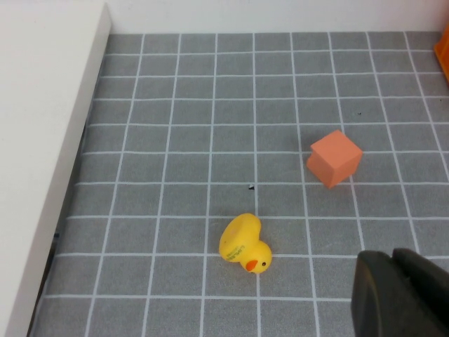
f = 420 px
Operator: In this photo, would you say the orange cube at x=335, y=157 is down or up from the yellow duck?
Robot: up
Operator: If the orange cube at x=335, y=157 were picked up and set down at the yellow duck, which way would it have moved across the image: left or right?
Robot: left
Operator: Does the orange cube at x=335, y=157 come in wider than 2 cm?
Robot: yes
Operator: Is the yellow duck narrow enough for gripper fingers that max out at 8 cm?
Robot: yes
